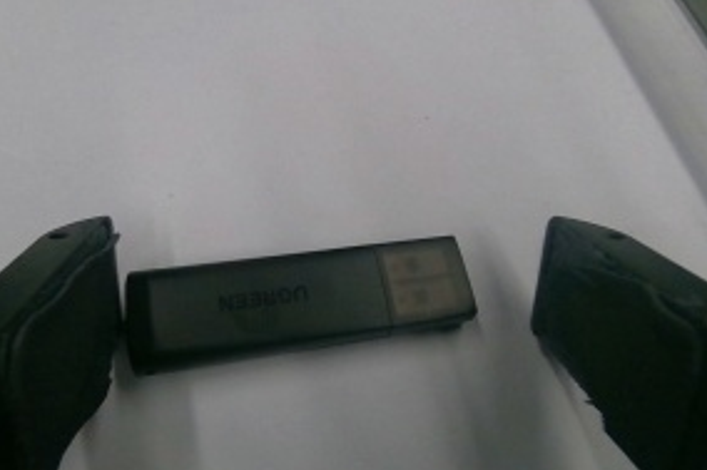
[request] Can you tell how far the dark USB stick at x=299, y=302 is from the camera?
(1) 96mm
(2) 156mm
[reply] 1
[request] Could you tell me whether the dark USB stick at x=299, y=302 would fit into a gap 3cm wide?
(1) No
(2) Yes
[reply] 2
